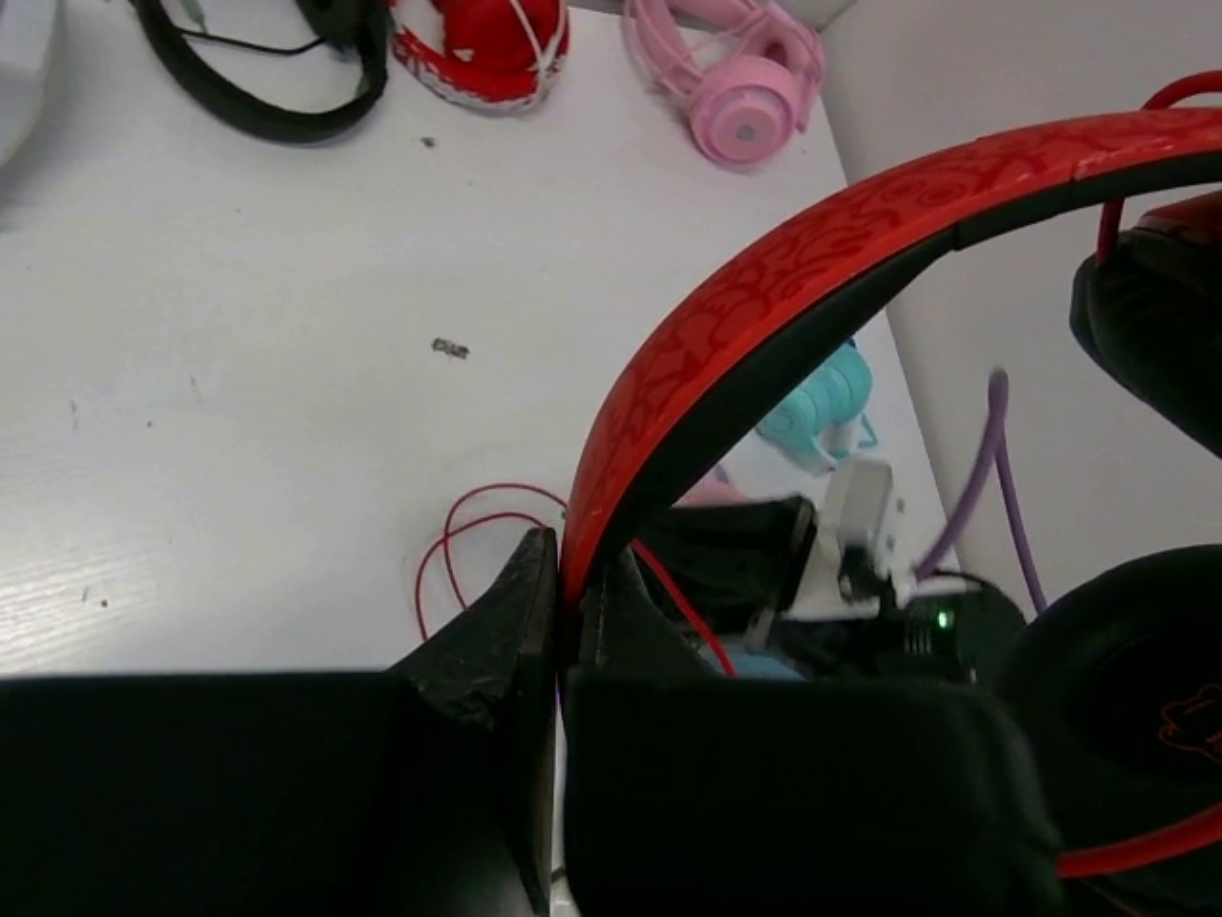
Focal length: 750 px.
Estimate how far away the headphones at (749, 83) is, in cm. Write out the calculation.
Actual size ≈ 16.0 cm
Opposite edges: (657, 83), (820, 83)
Size in the image = 820 - 657 = 163 px
Depth = focal length * actual size / size in the image = 750 * 16.0 / 163 = 73.6 cm
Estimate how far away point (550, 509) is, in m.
0.583
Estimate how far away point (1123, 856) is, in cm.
15.2
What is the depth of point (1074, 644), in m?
0.169
